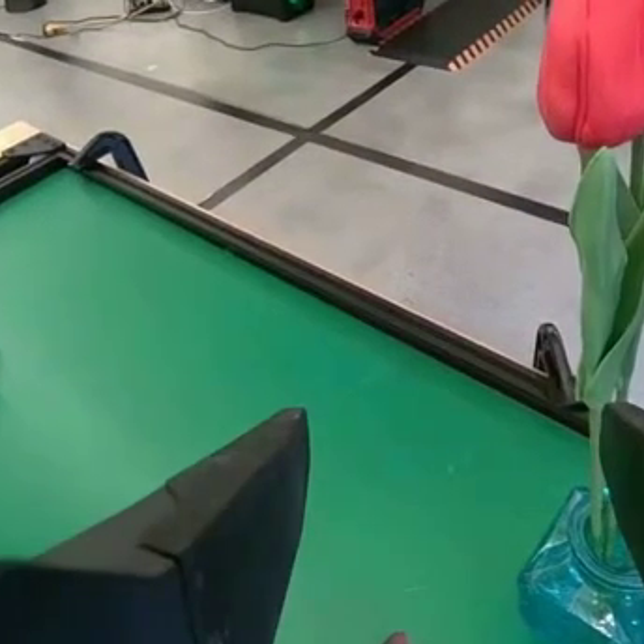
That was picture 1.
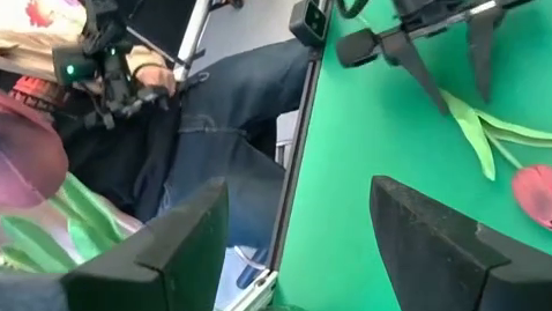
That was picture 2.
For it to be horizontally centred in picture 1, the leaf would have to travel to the left.
